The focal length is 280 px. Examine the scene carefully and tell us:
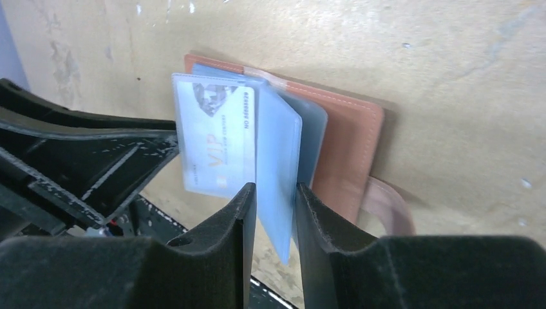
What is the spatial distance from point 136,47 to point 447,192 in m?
0.277

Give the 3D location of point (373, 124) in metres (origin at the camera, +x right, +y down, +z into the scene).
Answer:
(0.051, -0.019, 0.150)

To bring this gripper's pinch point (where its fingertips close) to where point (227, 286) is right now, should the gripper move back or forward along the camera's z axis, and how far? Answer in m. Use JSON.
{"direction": "back", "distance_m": 0.083}

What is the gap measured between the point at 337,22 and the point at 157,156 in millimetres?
149

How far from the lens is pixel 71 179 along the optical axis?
0.177 meters

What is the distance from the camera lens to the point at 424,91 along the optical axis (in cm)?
13.0

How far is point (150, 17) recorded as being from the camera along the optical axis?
0.232m

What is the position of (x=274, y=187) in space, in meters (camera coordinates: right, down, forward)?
(-0.002, 0.017, 0.170)

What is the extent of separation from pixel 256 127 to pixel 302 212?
94 millimetres

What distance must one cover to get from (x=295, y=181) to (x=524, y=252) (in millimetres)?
118

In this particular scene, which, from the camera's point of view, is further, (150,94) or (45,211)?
(150,94)

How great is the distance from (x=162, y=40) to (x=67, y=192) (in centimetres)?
14.0

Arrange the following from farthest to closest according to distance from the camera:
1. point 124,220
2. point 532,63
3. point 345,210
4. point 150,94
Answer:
point 124,220, point 150,94, point 345,210, point 532,63

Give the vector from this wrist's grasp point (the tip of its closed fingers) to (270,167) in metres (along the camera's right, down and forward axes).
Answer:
(-0.003, -0.010, 0.022)

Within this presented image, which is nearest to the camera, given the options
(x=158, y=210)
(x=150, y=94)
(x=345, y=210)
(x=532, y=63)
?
(x=532, y=63)

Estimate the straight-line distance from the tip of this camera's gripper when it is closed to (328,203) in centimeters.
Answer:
5.1

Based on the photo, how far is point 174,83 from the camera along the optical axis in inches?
7.35

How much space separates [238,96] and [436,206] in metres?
0.132

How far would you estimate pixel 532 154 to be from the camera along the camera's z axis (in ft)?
0.375

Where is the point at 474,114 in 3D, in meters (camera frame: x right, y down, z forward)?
(0.086, -0.020, 0.121)

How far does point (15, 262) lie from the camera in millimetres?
32

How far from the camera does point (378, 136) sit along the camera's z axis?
15.1 centimetres

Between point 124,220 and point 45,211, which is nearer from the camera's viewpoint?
point 45,211

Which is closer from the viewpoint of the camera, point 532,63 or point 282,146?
point 532,63

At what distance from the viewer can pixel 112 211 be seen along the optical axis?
0.190m

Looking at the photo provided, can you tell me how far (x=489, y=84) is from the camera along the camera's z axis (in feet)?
0.377

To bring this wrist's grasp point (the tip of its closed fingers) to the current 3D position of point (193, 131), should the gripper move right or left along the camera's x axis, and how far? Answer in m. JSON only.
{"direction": "left", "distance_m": 0.059}
